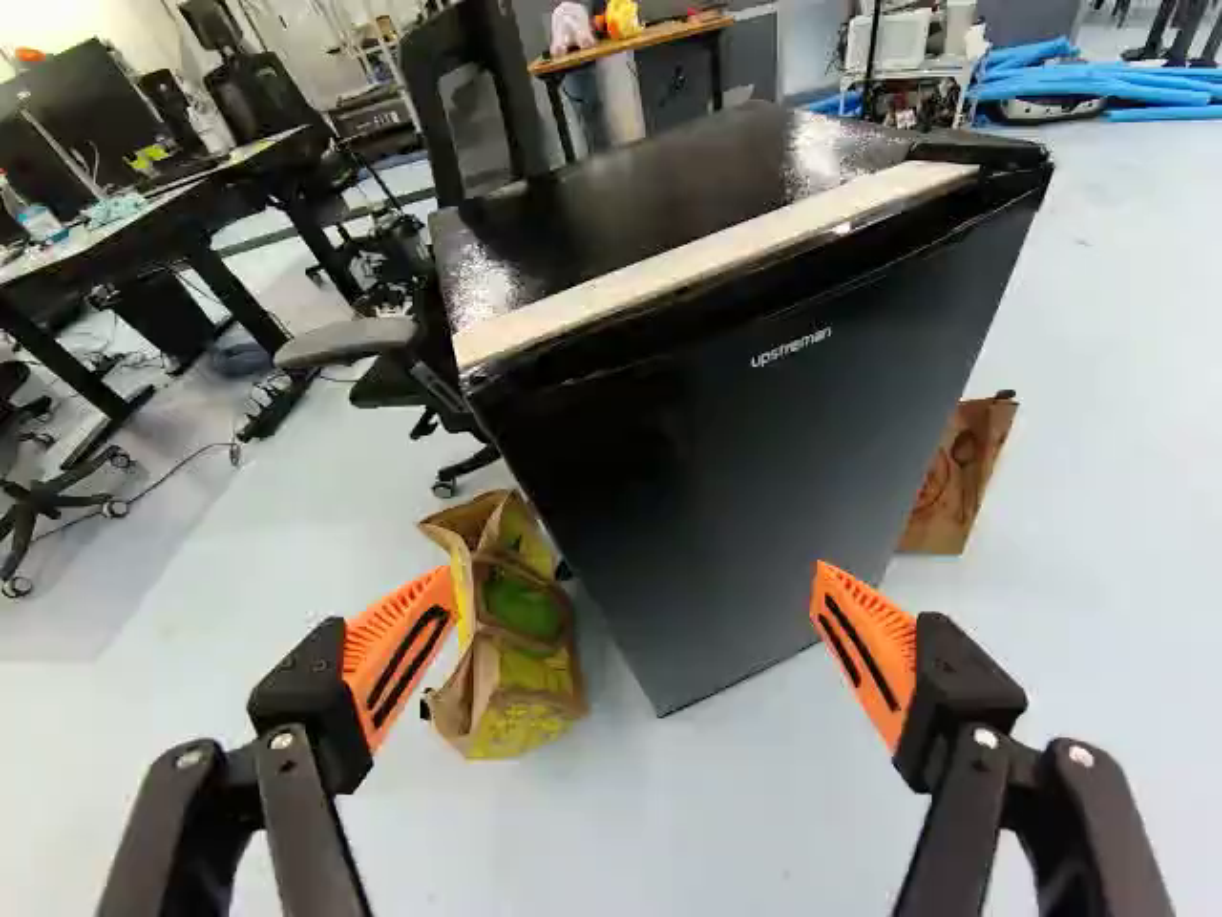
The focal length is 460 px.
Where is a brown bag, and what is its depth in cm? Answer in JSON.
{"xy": [959, 474], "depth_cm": 89.8}
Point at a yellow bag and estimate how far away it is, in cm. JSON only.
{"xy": [520, 660], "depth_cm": 83.0}
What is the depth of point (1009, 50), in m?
2.39
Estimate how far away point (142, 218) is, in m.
1.16
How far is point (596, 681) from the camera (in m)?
0.94
